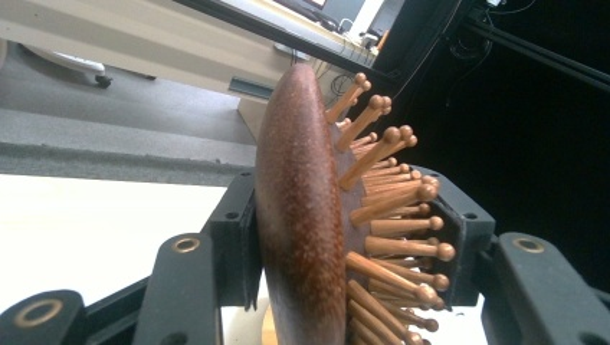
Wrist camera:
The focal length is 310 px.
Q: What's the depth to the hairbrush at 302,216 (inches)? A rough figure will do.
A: 3 inches
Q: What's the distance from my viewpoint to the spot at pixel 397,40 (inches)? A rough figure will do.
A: 48 inches
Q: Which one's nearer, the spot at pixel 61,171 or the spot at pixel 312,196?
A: the spot at pixel 312,196
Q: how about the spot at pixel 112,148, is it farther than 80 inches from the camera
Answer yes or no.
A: no
